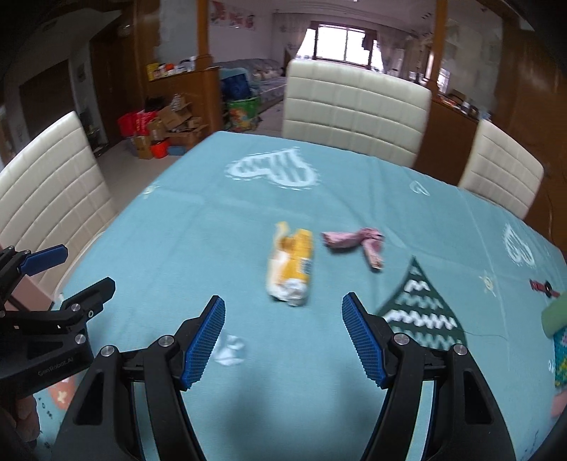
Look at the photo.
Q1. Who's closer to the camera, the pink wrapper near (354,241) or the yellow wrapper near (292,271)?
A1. the yellow wrapper

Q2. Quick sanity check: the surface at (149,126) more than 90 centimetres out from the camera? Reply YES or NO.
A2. YES

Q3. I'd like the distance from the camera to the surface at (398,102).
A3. approx. 43 centimetres

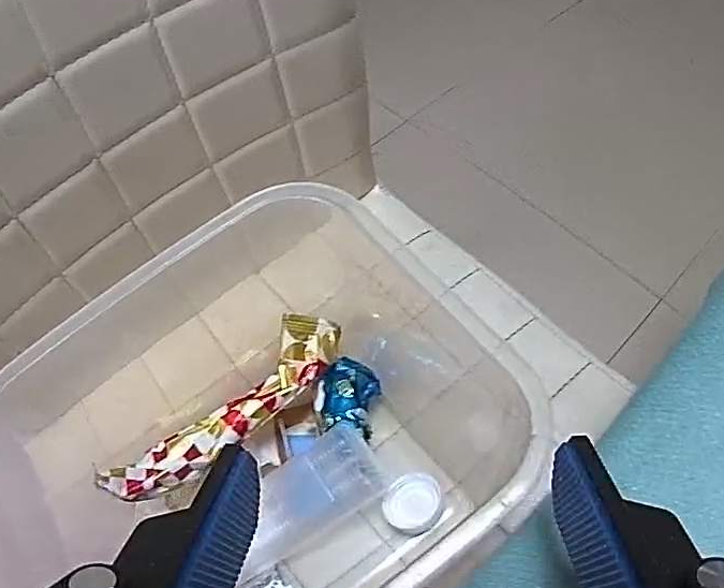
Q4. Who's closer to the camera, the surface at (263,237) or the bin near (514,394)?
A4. the bin near (514,394)

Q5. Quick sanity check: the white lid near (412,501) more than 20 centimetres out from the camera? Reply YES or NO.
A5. YES

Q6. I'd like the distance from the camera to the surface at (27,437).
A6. approx. 37 centimetres

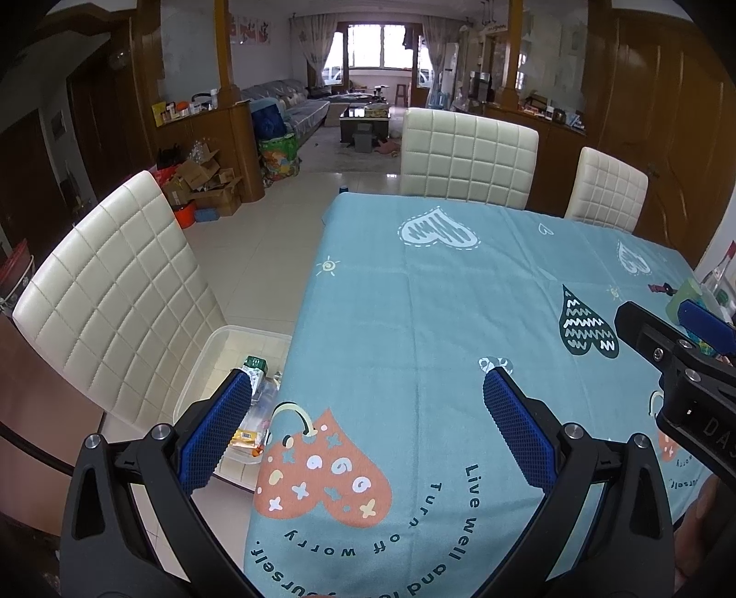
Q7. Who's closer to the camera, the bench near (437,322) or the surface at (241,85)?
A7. the bench near (437,322)

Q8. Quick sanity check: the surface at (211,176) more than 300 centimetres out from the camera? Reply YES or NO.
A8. NO

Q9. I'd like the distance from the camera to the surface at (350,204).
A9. approx. 63 centimetres

